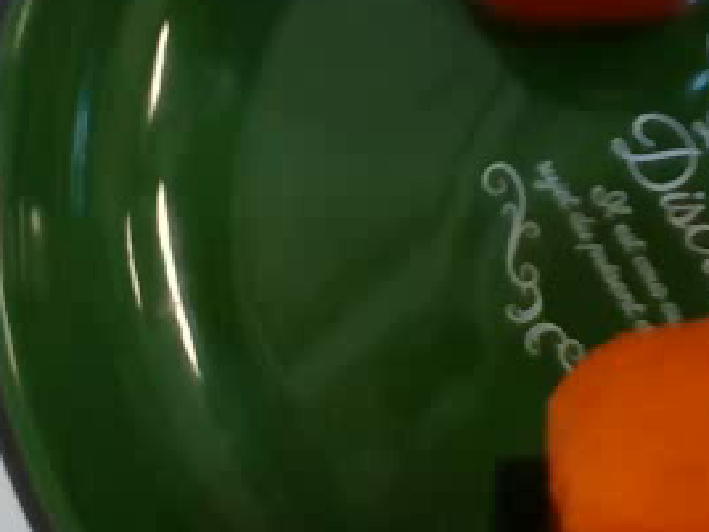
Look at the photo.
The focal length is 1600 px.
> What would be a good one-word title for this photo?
Dish
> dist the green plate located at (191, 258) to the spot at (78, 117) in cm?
3.0
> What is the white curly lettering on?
On a shiny green plate
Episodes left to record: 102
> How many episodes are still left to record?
102 episodes
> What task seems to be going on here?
Something seems to be getting handled at a green plate, but the exact task isn't clear.
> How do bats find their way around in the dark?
Many bats make high-pitched calls and listen for the echoes.
